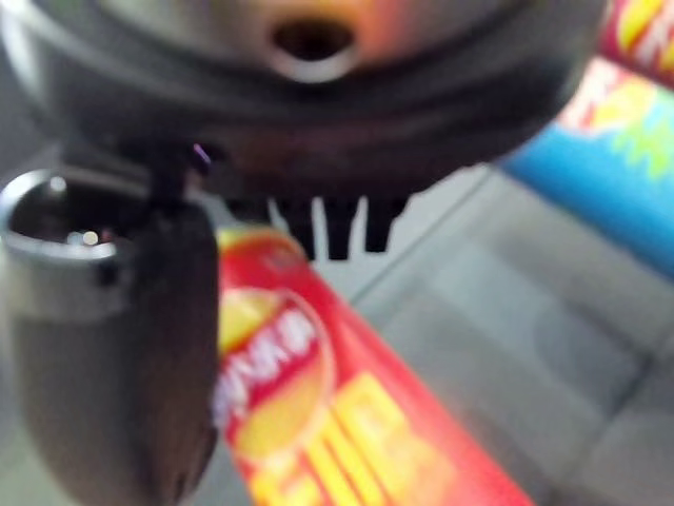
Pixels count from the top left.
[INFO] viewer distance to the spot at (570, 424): 8.4 inches
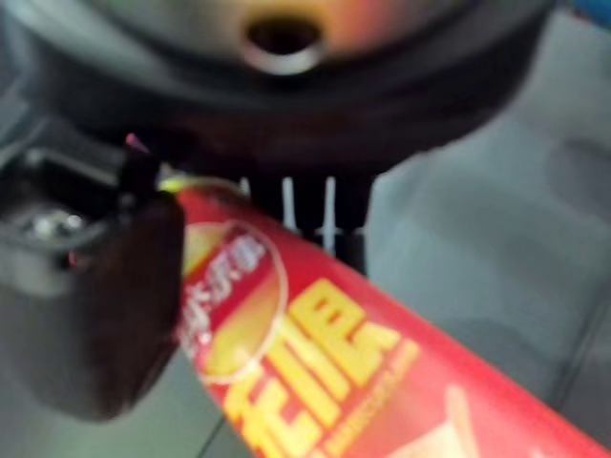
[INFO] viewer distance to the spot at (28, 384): 2.6 inches
